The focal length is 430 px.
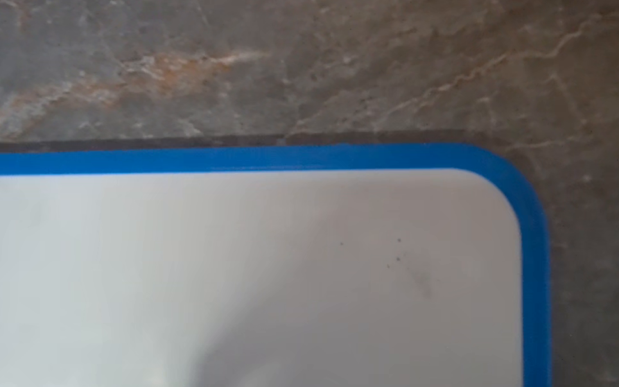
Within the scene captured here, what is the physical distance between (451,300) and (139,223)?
0.083 m

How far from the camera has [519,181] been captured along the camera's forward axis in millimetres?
96

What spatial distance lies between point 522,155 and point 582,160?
1.3 cm

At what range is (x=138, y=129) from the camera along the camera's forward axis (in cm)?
12.1

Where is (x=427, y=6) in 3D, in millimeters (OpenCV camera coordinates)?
(29, -42, 103)

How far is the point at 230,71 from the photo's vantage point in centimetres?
11.5

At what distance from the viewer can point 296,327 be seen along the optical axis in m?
0.108

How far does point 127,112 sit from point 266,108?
3.9cm

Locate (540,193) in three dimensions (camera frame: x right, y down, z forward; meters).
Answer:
(0.054, 0.000, 0.095)

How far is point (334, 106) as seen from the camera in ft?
0.353

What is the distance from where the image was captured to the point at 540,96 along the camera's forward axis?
0.314ft

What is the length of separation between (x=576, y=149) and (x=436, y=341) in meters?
0.052

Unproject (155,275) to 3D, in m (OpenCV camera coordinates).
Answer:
(-0.040, 0.020, 0.118)

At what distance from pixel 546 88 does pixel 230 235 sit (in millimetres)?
83

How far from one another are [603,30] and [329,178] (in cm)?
7.1

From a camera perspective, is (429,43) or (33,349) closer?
(429,43)

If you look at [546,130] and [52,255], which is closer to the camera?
[546,130]

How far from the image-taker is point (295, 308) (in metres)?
0.108

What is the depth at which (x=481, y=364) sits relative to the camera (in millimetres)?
97

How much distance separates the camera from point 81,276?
12.3 centimetres
